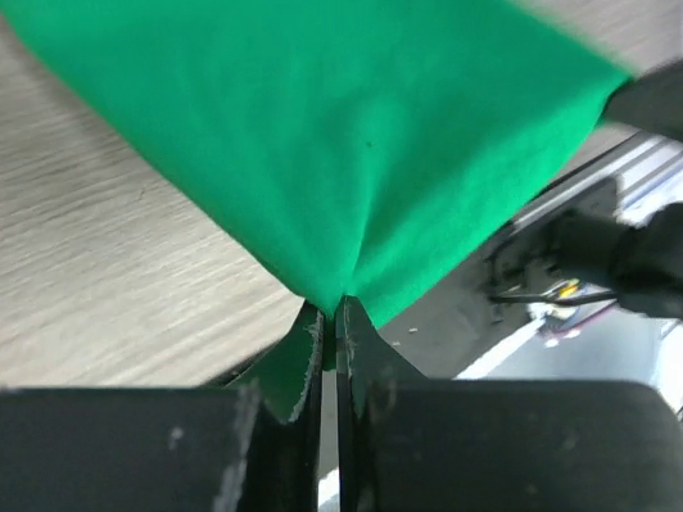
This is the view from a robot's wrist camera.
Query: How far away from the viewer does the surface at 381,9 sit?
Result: Close to 24.8 cm.
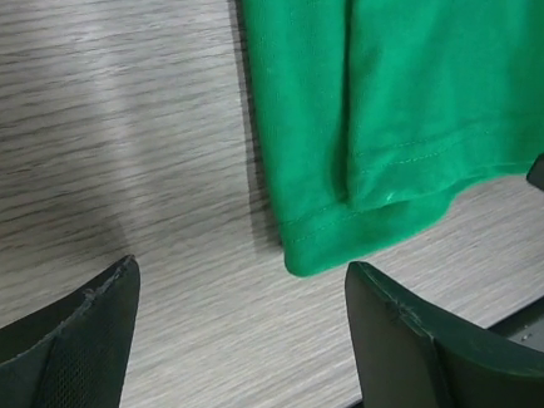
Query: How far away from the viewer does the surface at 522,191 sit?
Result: Close to 25.4 cm.
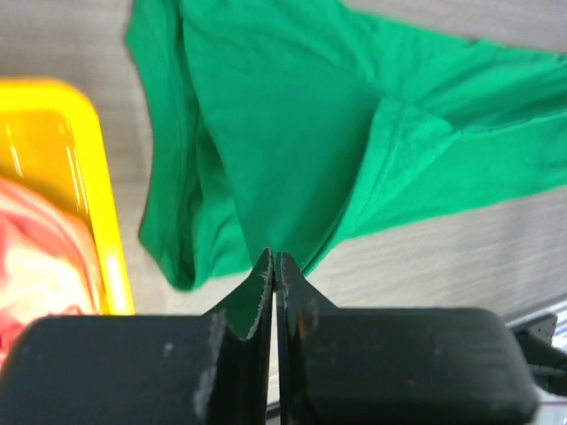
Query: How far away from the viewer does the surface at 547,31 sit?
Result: Close to 38.8 cm.
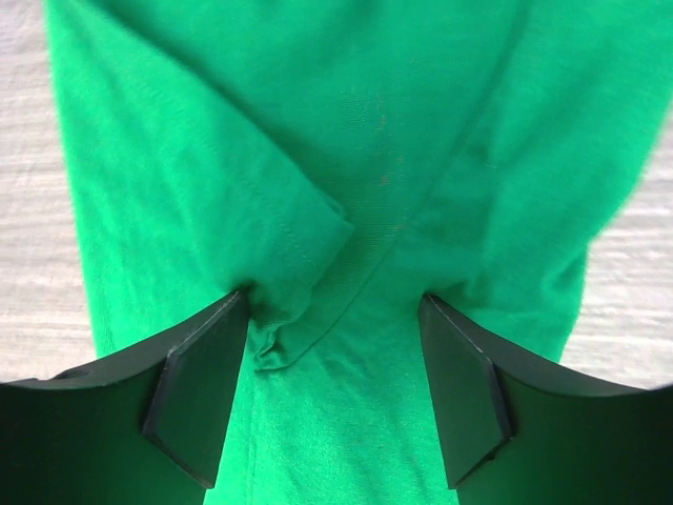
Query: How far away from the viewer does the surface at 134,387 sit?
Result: Close to 6.9 cm.
